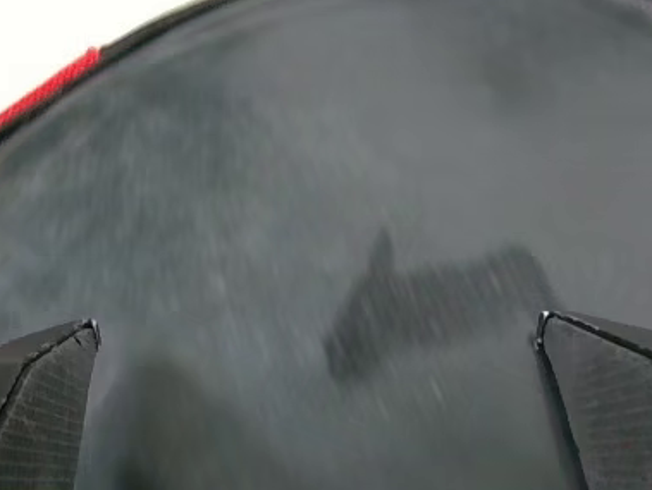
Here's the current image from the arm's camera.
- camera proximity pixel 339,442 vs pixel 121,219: pixel 339,442
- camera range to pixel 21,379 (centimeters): 7.2
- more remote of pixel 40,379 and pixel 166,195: pixel 166,195
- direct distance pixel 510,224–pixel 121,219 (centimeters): 7.3
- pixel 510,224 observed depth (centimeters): 12.7
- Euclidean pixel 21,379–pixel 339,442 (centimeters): 5.3
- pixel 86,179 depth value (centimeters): 13.5
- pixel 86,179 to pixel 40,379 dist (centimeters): 6.7
